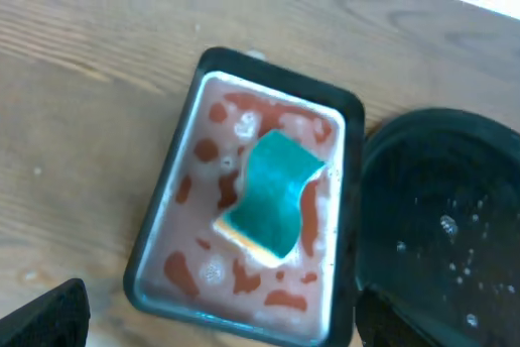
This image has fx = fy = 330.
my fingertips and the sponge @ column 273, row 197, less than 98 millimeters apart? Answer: No
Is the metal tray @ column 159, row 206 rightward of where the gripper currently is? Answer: No
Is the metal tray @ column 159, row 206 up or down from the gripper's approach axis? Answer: Down
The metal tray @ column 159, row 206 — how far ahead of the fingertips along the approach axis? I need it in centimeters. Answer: 18.5 centimeters
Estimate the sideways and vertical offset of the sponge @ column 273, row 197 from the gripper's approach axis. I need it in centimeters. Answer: 4.6 centimeters right, 7.1 centimeters down
